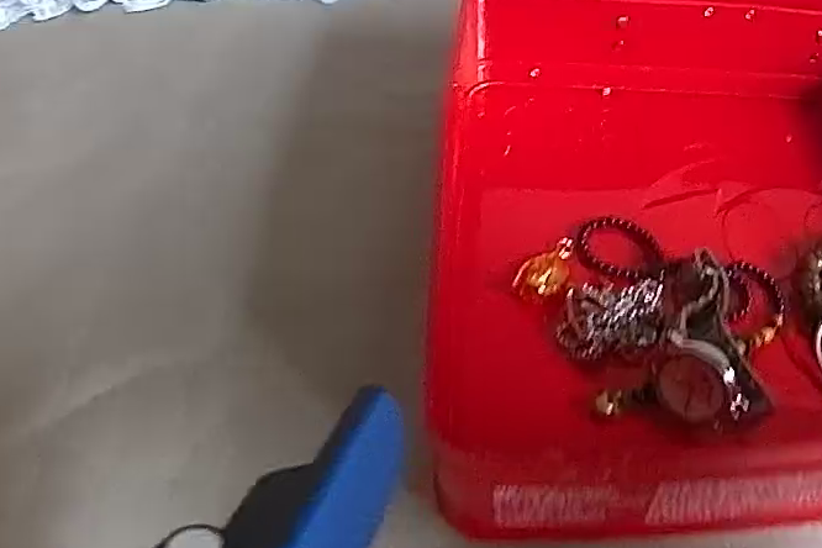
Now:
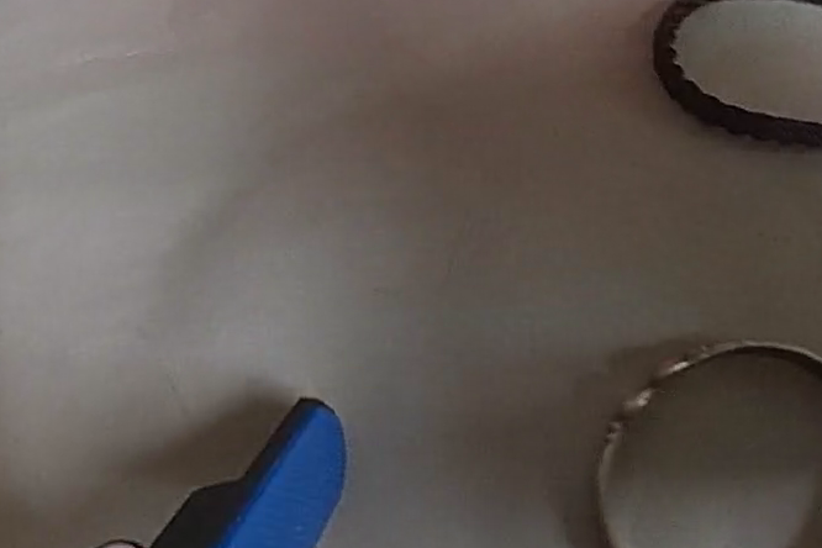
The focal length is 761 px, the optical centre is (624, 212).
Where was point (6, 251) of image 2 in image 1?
out of view
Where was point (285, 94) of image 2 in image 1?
out of view
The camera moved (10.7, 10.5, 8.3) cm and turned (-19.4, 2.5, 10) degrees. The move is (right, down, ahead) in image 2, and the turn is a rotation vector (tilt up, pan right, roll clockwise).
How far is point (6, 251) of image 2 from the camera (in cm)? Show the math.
Same point in image 1: out of view, so can't triangulate
Depth ≈ 12.1 cm
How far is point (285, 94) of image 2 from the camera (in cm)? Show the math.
Same point in image 1: out of view, so can't triangulate
Depth ≈ 14.1 cm
